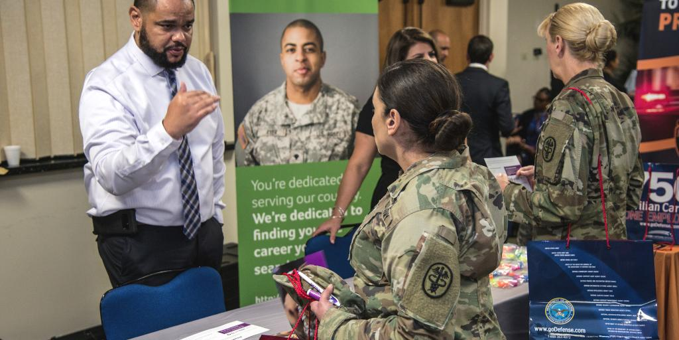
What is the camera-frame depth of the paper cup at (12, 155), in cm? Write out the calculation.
Opposite edges: (12, 145), (12, 168)
Real size parallel to the image plane ≈ 11.4 cm
Size in pixels = 168 − 145 = 23 px
Focal length ≈ 630 px
Depth = focal length × real size ÷ size in pixels = 630 × 11.4 ÷ 23 = 312.3 cm
